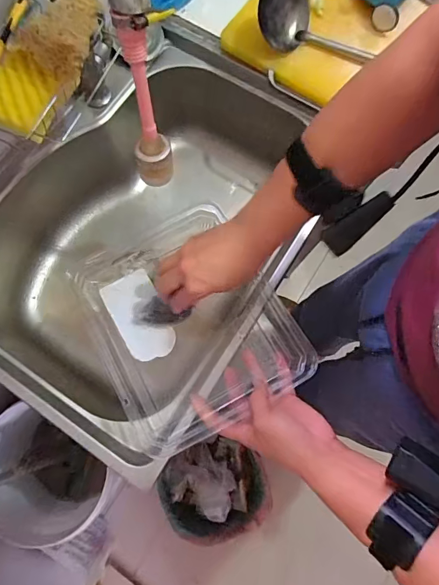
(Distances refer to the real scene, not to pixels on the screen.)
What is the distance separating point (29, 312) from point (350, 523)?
0.551 metres

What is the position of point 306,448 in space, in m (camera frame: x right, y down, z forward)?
(0.080, 0.147, 0.389)

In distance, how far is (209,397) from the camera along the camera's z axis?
467 mm

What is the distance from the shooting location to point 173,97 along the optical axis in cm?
66.8

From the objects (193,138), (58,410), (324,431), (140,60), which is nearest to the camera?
(140,60)

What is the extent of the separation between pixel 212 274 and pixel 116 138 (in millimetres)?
400

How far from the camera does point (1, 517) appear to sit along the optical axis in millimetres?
853

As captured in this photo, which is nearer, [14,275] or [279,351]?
[279,351]

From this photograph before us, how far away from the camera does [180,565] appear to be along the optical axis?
1549mm

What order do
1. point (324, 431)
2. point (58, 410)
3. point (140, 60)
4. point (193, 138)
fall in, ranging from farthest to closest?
point (193, 138) → point (58, 410) → point (324, 431) → point (140, 60)

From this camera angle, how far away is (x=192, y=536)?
0.915m

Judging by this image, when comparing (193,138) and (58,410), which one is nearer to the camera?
(58,410)

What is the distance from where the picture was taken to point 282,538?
1791mm

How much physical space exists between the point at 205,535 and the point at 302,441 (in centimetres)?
67.8

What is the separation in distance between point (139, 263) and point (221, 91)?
350mm

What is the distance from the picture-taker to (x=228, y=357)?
1.583 feet

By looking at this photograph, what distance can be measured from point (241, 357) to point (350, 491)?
17.8 cm

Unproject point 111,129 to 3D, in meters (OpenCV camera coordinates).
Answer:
(-0.188, -0.283, 0.635)

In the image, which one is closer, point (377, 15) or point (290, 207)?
point (290, 207)

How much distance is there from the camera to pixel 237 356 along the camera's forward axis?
0.484 m

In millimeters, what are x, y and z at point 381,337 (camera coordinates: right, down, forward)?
(171, 45, 440)

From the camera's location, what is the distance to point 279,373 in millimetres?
474

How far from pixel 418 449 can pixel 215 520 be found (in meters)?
0.720
